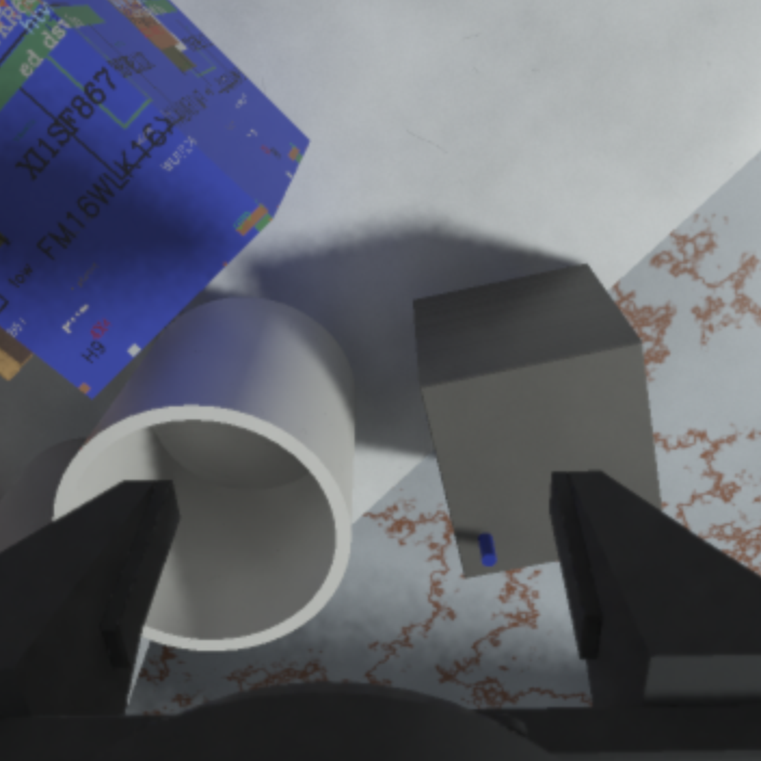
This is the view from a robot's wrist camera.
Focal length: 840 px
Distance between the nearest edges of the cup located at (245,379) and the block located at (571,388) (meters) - 0.026 m
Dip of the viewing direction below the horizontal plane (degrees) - 64 degrees
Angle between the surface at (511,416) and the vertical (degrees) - 90 degrees
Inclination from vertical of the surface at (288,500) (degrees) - 1 degree
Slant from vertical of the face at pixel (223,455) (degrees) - 90 degrees
